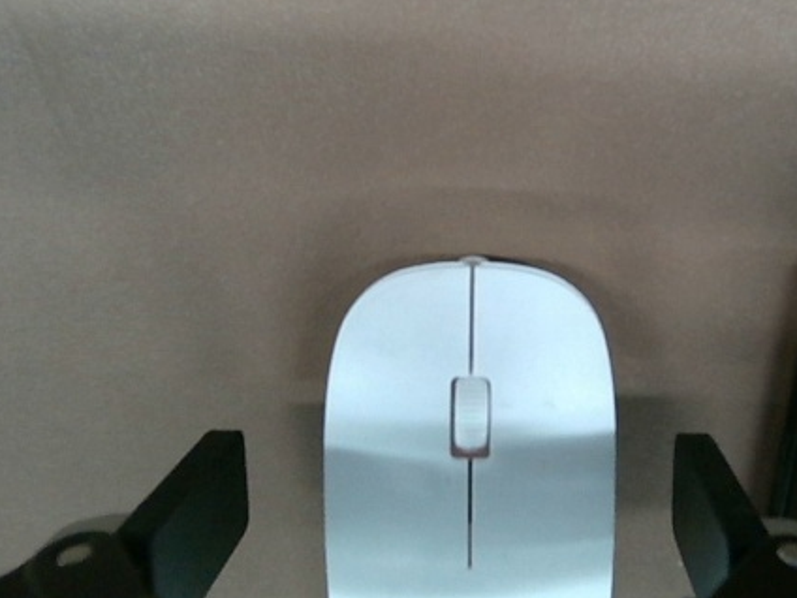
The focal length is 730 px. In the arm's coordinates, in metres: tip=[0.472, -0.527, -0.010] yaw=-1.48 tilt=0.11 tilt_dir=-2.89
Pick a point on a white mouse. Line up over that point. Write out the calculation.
White mouse: at (472, 457)
Going straight down, the gripper lands at: (460, 477)
Offset right in the picture: about 0.004 m
Offset up in the picture: about 0.022 m
Picture right, in the arm's axes = (cos(yaw), sin(yaw)) = (cos(-1.48), sin(-1.48)) = (0.091, -0.996)
Picture up, in the arm's axes = (-sin(yaw), cos(yaw)) = (0.996, 0.091)
Move = offset right * picture right + offset up * picture up = 0.004 * (0.091, -0.996) + 0.022 * (0.996, 0.091) = (0.022, -0.002) m
Goal = tip + move = (0.472, -0.527) + (0.022, -0.002) = (0.494, -0.529) m
Distance to move = sqrt(0.022^2 + (-0.002)^2) = 0.022 m
Lined up to begin with (within 0.02 m)? 0.022 >= 0.02, so no
